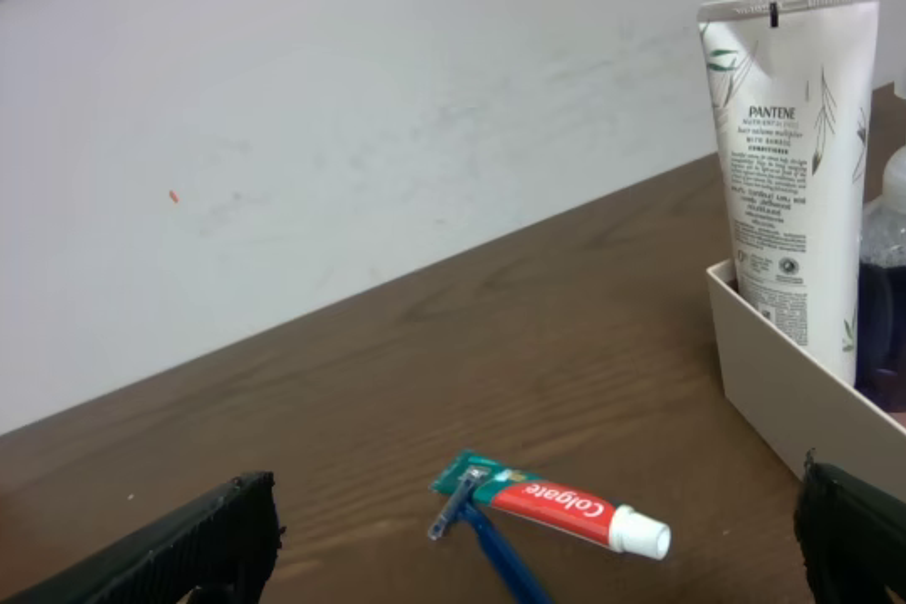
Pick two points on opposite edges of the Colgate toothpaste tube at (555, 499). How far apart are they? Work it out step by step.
Real size ≈ 2.0 cm
Endpoints: (547, 524), (560, 485)
Size in the image = √((560 − 547)² + (524 − 485)²) = 41 px
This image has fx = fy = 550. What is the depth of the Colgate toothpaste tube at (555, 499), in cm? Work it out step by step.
Distance = focal length × real size ÷ size in the image = 550 × 2.0 ÷ 41 = 26.8 cm
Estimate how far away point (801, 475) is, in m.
0.26
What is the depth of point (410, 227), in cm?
60.7
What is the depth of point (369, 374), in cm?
47.0
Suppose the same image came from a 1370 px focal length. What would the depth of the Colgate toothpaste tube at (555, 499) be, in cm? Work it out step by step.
Distance = focal length × real size ÷ size in the image = 1370 × 2.0 ÷ 41 = 66.8 cm
